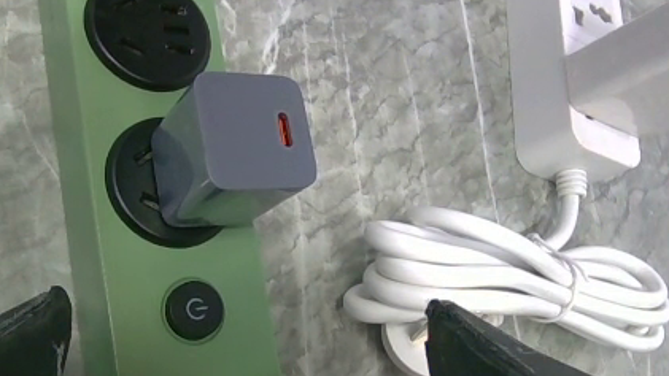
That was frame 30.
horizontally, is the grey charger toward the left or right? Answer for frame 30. Left.
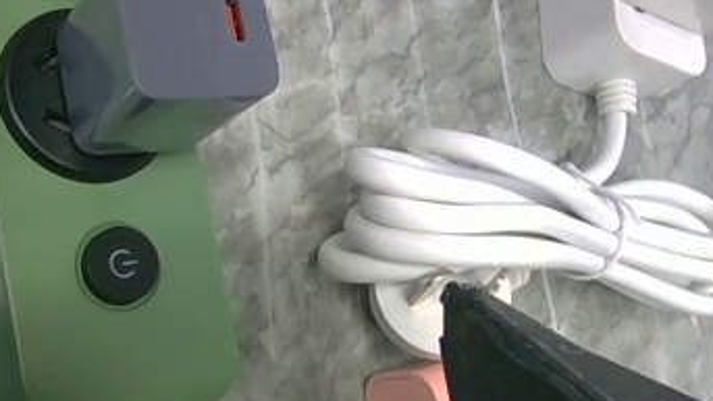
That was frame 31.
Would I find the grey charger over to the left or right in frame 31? Left.
